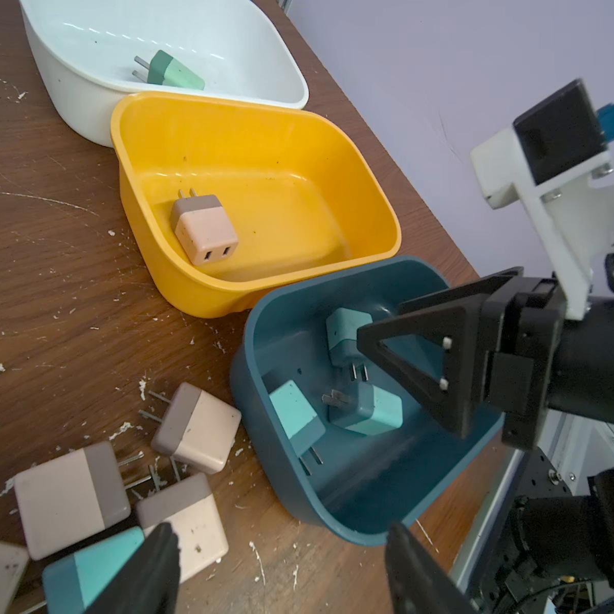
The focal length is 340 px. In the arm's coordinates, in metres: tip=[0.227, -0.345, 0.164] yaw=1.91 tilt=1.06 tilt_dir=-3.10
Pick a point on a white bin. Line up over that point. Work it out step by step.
White bin: at (83, 106)
Going straight down, the gripper lands at: (167, 538)
Offset right in the picture ≈ -0.112 m
Offset up in the picture ≈ 0.266 m
Picture right, in the arm's axes = (cos(yaw), sin(yaw)) = (cos(1.91), sin(1.91)) = (-0.333, 0.943)
Picture up, in the arm's axes = (-sin(yaw), cos(yaw)) = (-0.943, -0.333)
Move = offset right · picture right + offset up · picture up = -0.112 · (-0.333, 0.943) + 0.266 · (-0.943, -0.333) = (-0.214, -0.194) m
New position = tip + move = (0.227, -0.345) + (-0.214, -0.194) = (0.013, -0.539) m
Distance to move = √((-0.214)² + (-0.194)²) = 0.289 m
Already lined up (within 0.02 m)? 0.289 ≥ 0.02, so no
